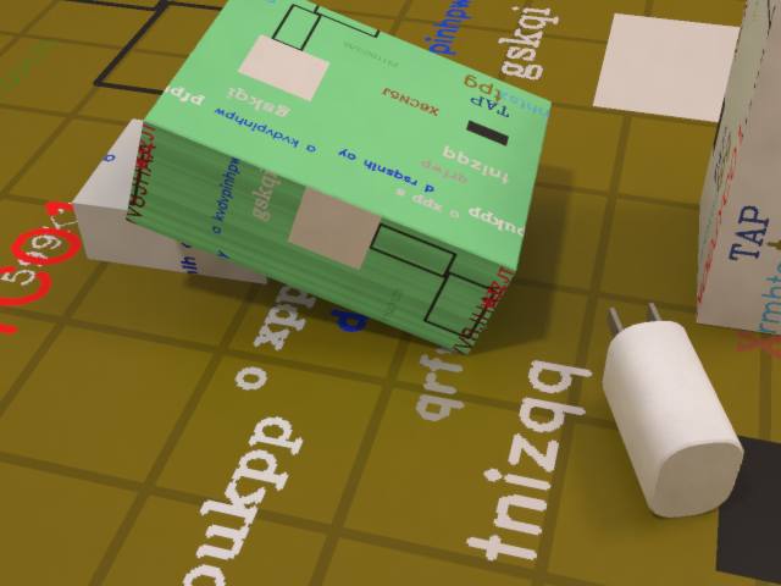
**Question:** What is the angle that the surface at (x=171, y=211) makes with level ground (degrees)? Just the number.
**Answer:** 90

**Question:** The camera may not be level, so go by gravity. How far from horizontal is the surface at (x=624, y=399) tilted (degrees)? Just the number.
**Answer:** 89

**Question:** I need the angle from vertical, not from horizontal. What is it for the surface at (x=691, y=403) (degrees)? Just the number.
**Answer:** 90

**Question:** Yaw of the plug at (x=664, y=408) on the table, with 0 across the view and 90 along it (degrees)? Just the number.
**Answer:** 82

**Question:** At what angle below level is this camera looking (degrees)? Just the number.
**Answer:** 43

